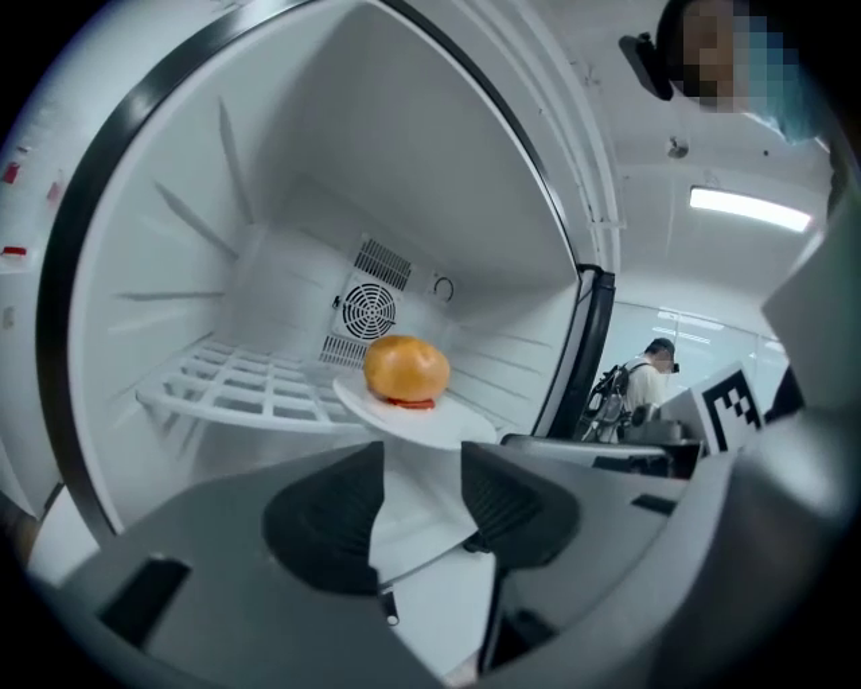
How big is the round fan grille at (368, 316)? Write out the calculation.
Actual span ≈ 7.9 cm
Edge pixels: (368, 284), (368, 339)
Apparent span = 339 − 284 = 55 px
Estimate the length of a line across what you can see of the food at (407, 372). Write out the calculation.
Actual span ≈ 6.8 cm
Edge pixels: (367, 352), (443, 390)
Apparent span = √((443 − 367)² + (390 − 352)²) = 85 px
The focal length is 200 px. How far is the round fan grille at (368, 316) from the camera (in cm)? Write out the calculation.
Distance from the camera = focal length × actual span / apparent span = 200 × 7.9 / 55 = 28.7 cm
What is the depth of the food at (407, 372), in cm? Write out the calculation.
Distance from the camera = focal length × actual span / apparent span = 200 × 6.8 / 85 = 16.0 cm
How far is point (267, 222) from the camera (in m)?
0.174
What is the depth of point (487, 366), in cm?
31.9
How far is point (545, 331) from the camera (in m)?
0.267
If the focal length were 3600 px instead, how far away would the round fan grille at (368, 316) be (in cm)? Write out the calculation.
Distance from the camera = focal length × actual span / apparent span = 3600 × 7.9 / 55 = 517.1 cm
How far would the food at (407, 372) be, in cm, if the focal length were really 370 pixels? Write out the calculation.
Distance from the camera = focal length × actual span / apparent span = 370 × 6.8 / 85 = 29.6 cm
